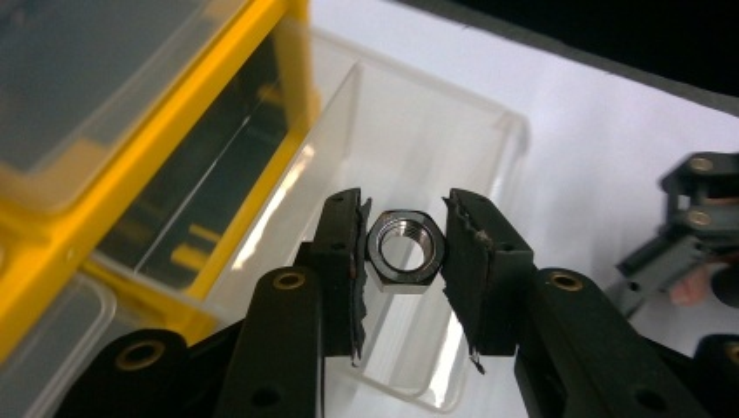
Q: I need the depth offset of pixel <241, 91> relative to pixel <65, 178>, please. Report lengths in m. A rough figure will do. Tell me briefly.
A: 0.11 m.
Q: Guess how far pixel <539, 136> is from the lens. Report lengths in m. A rough figure will do. Tell me briefly.
A: Somewhere near 0.28 m.
Q: Which is further off, pixel <37, 169> or pixel <647, 35>? Answer in a sentence.
A: Pixel <647, 35>, it's more distant.
Q: In this picture, how far from the camera is pixel <18, 248>? Report lengths in m. A rough figure will do. Answer in a sentence.
A: Pixel <18, 248> sits about 0.09 m away.
Q: How far is pixel <37, 169> away from pixel <241, 91>? Report lengths in m. A rough figure will do. Tell me briefly.
A: Looks like 0.13 m.
Q: Quick one: depth of pixel <666, 70>? Report lengths in m. A rough figure will do. Tell me briefly.
A: Close to 1.04 m.
Q: What distance separates pixel <666, 70> from pixel <18, 248>? Report lengths in m. A rough figure will do. Answer in a sentence.
A: I'd say 1.37 m.
